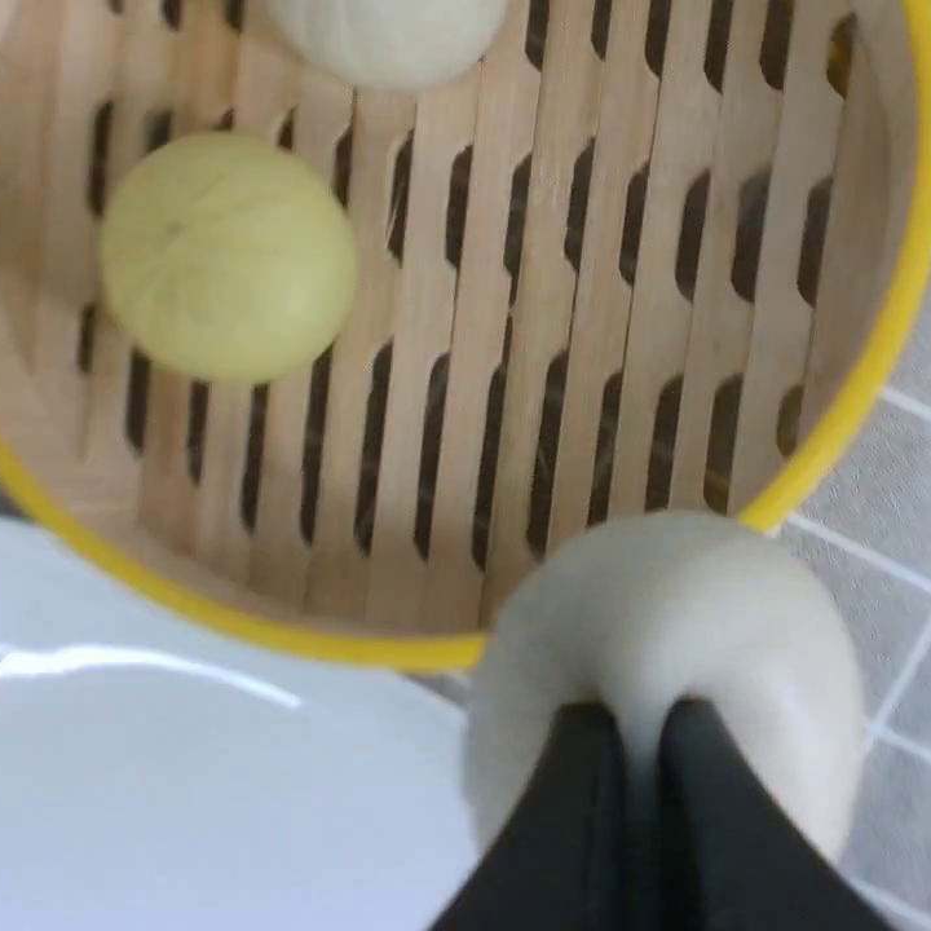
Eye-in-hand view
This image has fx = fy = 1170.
I'm about to grab the yellow bun near 229,254. How wide is it?
A) 5.3 cm B) 10.2 cm

A) 5.3 cm

What depth would a depth sensor at the camera report for the yellow bun near 229,254?
A) 13.2 cm B) 24.4 cm C) 45.1 cm

B) 24.4 cm

